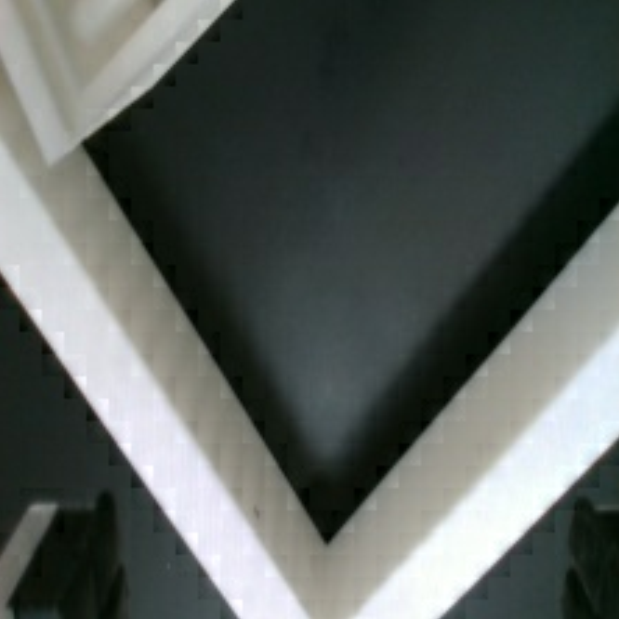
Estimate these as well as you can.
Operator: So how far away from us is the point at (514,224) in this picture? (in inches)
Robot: 6.0 in
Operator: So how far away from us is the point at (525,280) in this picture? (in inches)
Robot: 6.2 in
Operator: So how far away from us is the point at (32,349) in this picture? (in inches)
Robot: 6.8 in
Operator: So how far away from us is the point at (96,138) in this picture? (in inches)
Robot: 6.0 in
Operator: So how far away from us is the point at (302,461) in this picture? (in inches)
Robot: 7.1 in
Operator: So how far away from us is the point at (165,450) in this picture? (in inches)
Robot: 5.8 in
